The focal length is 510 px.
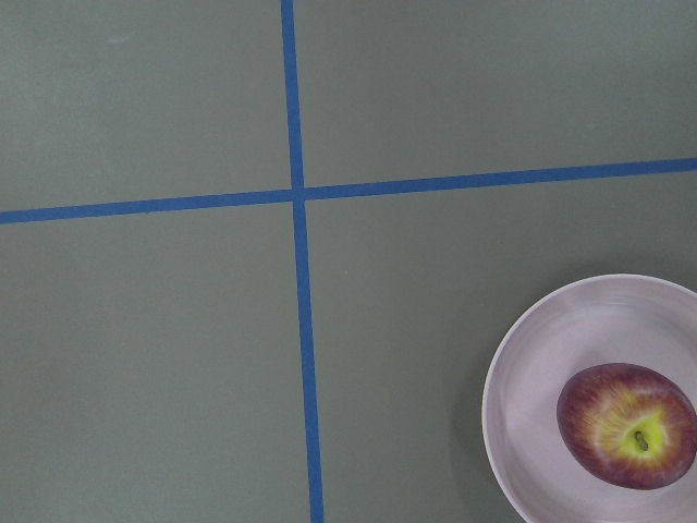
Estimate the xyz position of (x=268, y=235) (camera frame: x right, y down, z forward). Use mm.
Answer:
(-64, -22, 402)

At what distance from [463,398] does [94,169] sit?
347 millimetres

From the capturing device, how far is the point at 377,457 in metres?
0.384

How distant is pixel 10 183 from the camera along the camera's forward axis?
418 millimetres

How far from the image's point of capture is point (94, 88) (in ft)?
1.376

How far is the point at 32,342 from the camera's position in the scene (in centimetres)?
40.6

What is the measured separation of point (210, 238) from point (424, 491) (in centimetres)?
25.6

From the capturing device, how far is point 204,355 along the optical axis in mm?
397

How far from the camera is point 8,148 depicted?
1.378 feet

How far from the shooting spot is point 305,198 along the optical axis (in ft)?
1.320

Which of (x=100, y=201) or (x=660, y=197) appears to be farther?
(x=100, y=201)

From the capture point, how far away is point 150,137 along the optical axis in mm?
413

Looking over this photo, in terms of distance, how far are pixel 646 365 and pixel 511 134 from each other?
0.200m

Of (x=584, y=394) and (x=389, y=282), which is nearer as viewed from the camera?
(x=584, y=394)

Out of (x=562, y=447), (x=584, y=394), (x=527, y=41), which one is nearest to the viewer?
(x=584, y=394)

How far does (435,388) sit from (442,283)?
8.0cm

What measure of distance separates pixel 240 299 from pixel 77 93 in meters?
0.221

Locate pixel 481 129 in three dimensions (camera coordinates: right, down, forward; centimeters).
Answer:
(10.5, -10.6, 39.8)

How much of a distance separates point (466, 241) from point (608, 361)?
136mm

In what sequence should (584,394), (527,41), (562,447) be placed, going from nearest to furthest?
(584,394) → (562,447) → (527,41)

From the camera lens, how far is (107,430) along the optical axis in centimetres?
39.8

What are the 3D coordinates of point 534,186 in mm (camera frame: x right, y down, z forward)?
(144, -60, 392)

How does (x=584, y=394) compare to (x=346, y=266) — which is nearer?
(x=584, y=394)
